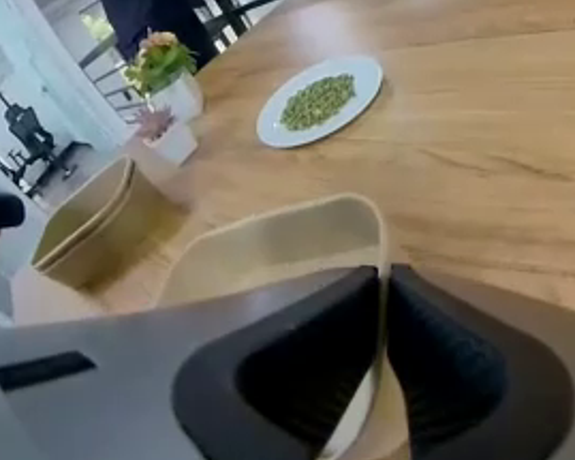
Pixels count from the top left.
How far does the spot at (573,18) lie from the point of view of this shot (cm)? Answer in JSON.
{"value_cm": 18.9}
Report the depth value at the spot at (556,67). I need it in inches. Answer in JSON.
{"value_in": 7.2}
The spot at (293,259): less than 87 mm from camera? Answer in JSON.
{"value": false}
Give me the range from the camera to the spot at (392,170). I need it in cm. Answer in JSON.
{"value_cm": 23.7}
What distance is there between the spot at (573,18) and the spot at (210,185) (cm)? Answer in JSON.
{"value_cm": 43.6}
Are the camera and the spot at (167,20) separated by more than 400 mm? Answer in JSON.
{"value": true}
